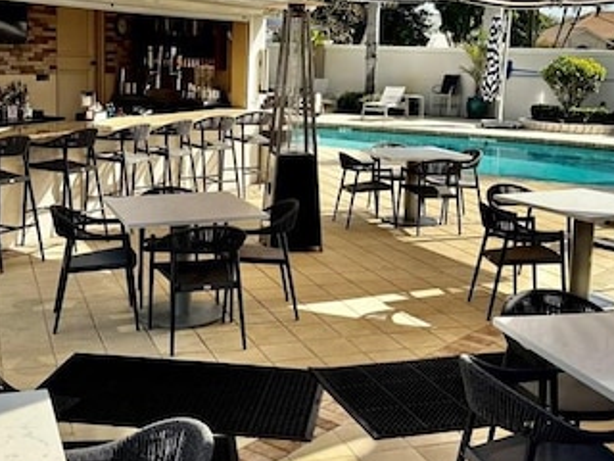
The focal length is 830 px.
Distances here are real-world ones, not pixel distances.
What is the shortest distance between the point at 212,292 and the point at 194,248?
4.59ft

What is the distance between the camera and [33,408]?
251cm

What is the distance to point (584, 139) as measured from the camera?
18132mm

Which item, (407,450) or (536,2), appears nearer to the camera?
(407,450)

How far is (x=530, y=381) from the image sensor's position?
134 inches

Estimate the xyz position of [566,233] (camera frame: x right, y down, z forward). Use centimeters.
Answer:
(215, 2, 698)

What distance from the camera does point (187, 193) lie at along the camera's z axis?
21.4 feet

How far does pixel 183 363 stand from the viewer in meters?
5.14

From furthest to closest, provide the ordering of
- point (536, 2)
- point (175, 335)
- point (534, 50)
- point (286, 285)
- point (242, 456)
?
point (534, 50) > point (536, 2) > point (286, 285) > point (175, 335) > point (242, 456)

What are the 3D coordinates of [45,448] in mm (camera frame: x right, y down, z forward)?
(-714, 591, 2266)

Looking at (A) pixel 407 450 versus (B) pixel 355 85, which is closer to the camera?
(A) pixel 407 450

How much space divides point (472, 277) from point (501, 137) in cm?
1193

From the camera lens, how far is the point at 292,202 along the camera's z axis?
615cm

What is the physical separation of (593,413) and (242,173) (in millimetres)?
7818

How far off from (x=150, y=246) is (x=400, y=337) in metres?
1.81

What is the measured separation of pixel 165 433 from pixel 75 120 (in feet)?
22.8

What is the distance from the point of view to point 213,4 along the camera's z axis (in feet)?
34.4

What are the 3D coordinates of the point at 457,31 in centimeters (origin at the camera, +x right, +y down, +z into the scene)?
(556, -736, 3051)

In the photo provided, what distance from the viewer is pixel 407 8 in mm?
30550

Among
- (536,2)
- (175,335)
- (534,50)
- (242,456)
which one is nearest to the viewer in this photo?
(242,456)

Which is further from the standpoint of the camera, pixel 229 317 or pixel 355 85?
pixel 355 85

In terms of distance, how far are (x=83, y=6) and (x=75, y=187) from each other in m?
1.88

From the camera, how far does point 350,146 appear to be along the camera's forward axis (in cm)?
1818
